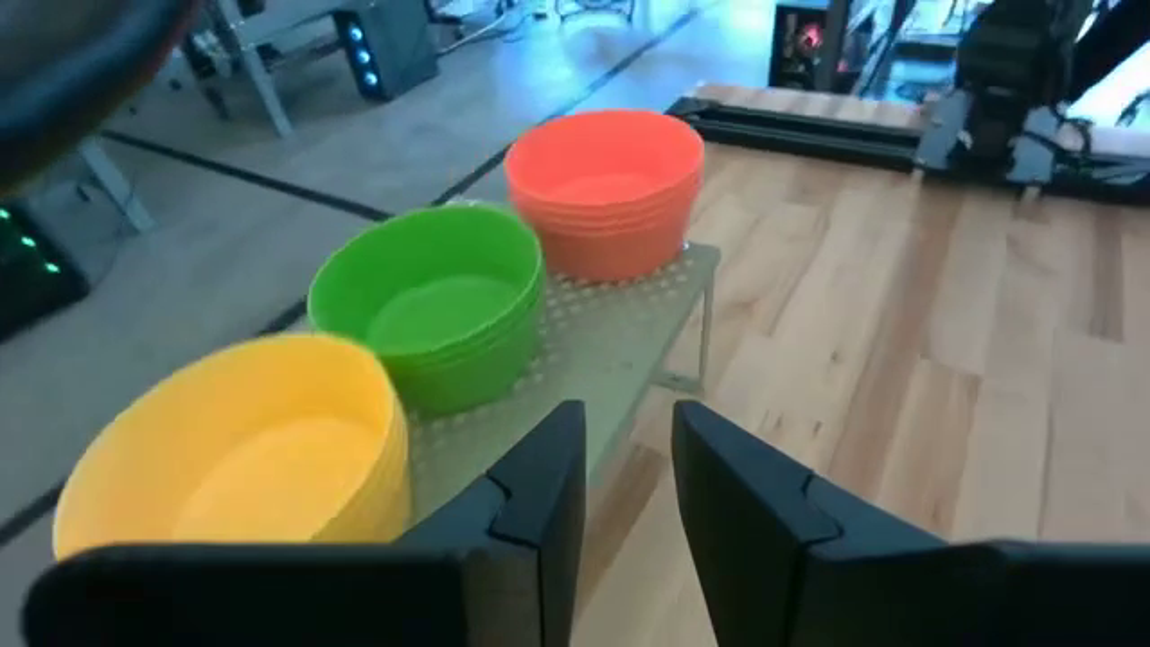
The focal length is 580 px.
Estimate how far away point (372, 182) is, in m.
2.709
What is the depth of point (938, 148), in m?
0.650
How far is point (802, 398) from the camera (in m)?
0.452
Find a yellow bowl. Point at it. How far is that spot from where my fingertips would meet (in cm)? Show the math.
Where the fingertips would meet: at (633, 431), depth ≈ 11.0 cm
Yellow bowl: at (254, 455), depth ≈ 25.9 cm
Ahead = object depth - fingertip depth = 25.9 - 11.0 = 14.9 cm
Right of the fingertips ≈ -15.6 cm
Down from the fingertips ≈ 3.8 cm
Straight-line distance = √(ahead² + right² + down²) = √(14.9² + (-15.6)² + 3.8²) = 21.9 cm
